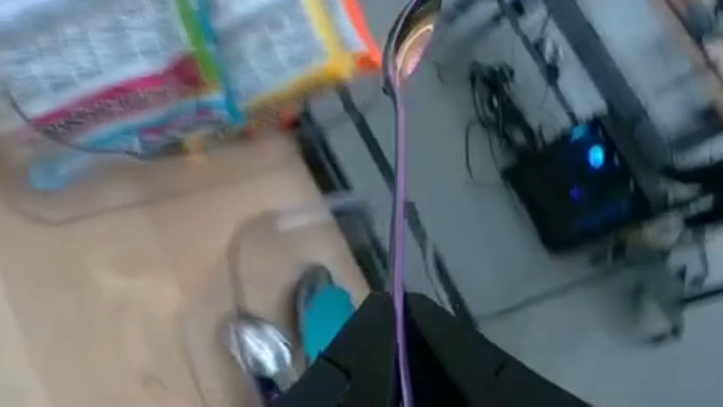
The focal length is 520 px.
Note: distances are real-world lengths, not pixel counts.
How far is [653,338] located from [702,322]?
0.71 metres

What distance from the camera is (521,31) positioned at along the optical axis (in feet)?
8.90

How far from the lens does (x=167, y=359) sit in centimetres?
31.5

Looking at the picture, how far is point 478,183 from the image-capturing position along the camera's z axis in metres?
2.20

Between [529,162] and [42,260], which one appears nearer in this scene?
[42,260]

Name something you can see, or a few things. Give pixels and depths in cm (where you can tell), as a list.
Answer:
- metal spoon (398, 173)
- blue handle (323, 314): 37.5 cm

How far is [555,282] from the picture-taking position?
2243mm

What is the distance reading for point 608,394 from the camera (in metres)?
2.11

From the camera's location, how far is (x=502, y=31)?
280.7 cm

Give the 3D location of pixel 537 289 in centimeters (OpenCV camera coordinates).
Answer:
(71.9, 35.1, 212.7)

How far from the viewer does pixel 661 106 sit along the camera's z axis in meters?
2.44

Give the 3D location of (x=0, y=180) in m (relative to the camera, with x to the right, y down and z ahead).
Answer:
(-0.214, -0.014, 0.299)

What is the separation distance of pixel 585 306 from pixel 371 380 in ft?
8.15

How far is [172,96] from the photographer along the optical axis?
11.61 inches

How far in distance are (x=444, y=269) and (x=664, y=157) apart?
4.043 ft

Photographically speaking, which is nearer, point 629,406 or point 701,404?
point 629,406

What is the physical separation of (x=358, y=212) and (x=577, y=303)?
6.860ft

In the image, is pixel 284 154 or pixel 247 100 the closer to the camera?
pixel 247 100
